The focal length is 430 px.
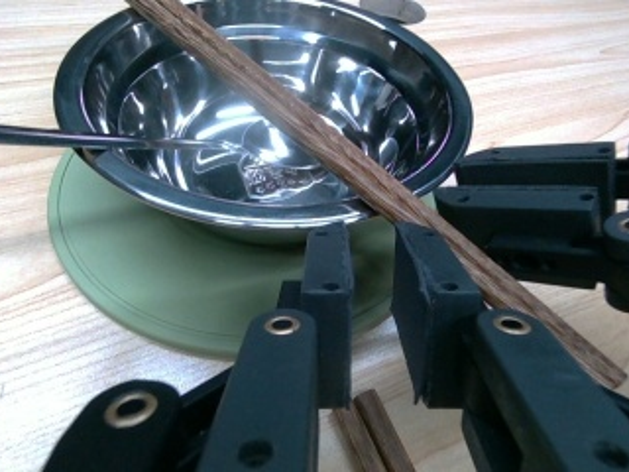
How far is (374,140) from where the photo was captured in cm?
18.3

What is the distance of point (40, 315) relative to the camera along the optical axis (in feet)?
0.46

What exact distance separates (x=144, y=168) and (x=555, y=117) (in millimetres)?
230

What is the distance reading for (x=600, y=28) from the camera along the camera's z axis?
33.4cm

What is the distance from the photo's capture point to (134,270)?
149mm

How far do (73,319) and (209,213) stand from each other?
0.07 meters

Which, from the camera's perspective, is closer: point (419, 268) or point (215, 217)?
point (419, 268)

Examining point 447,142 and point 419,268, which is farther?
point 447,142

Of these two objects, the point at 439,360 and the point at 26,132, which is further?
the point at 26,132

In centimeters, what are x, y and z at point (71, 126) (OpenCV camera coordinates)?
(-6.8, -3.1, 12.1)

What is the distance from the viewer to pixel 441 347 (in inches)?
2.57

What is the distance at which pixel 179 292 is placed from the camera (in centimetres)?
14.6

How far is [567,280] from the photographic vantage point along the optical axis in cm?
9.3

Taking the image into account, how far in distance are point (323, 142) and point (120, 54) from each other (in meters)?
0.10

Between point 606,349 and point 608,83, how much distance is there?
0.21m

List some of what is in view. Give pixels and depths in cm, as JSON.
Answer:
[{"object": "metal spoon", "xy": [10, 132], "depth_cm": 9.7}, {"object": "round green mat", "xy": [156, 276], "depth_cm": 14.9}, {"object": "steel bowl", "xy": [107, 168], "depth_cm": 11.3}]

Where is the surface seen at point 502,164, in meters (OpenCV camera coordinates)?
(0.051, -0.019, 0.113)

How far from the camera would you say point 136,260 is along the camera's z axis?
15.2cm
